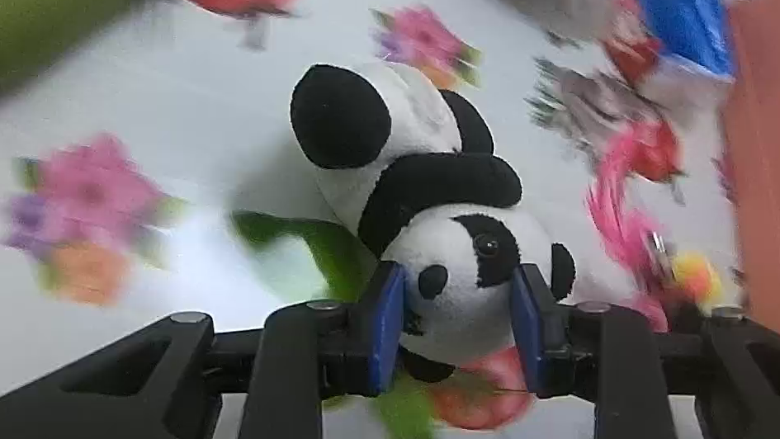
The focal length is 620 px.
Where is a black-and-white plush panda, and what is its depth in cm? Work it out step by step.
Position in the image: (399, 150)
Edges: (369, 64), (504, 345)
Apparent size = √((504 - 369)² + (345 - 64)²) = 312 px
Real size ≈ 7.8 cm
Distance = focal length × real size / apparent size = 620 × 7.8 / 312 = 15.5 cm
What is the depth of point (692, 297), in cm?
24.1
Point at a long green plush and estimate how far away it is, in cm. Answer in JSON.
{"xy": [36, 9], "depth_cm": 16.4}
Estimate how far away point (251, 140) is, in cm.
21.7
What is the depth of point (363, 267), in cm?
21.8
